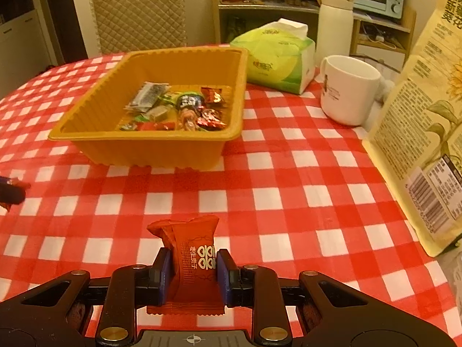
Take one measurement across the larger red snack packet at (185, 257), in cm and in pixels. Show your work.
True span ≈ 4.7 cm
Edges: (185, 221), (185, 313)
Span in the image = 313 − 221 = 92 px
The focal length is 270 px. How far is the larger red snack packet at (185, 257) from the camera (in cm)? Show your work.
Distance = focal length × true span / span in the image = 270 × 4.7 / 92 = 13.8 cm
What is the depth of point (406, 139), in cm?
23.5
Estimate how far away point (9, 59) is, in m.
1.99
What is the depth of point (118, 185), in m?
0.30
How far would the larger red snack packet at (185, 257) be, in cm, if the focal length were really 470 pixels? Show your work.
Distance = focal length × true span / span in the image = 470 × 4.7 / 92 = 24.0 cm
